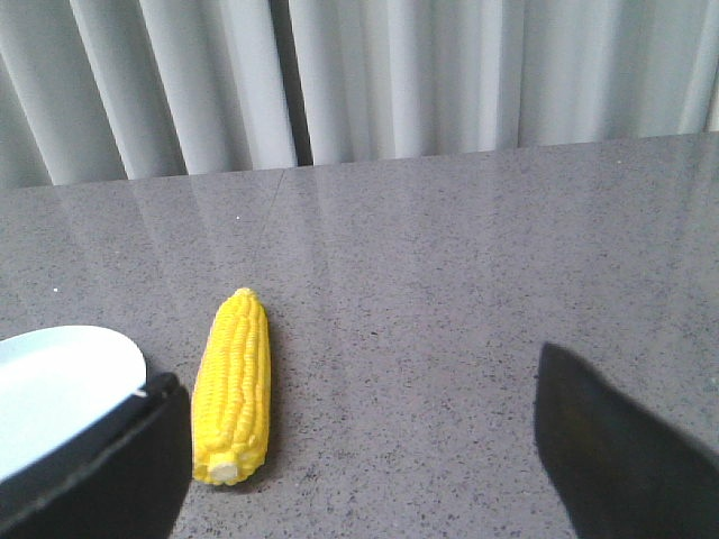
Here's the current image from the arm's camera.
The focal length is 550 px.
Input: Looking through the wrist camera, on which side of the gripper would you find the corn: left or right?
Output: Left.
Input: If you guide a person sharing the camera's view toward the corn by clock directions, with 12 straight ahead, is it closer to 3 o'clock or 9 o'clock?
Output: 9 o'clock.
